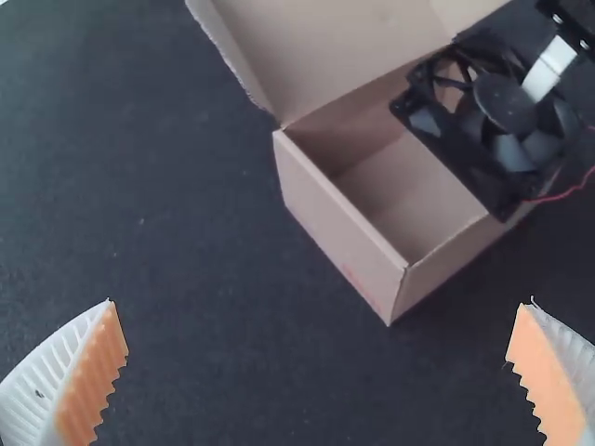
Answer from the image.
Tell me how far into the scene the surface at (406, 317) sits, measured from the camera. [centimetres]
35.3 cm
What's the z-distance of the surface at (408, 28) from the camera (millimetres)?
353 mm
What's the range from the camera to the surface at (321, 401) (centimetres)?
32.4 cm
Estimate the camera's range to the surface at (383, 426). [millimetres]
314 mm
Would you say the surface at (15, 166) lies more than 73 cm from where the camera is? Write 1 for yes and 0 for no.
0
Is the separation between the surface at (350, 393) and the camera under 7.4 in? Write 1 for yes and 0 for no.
0
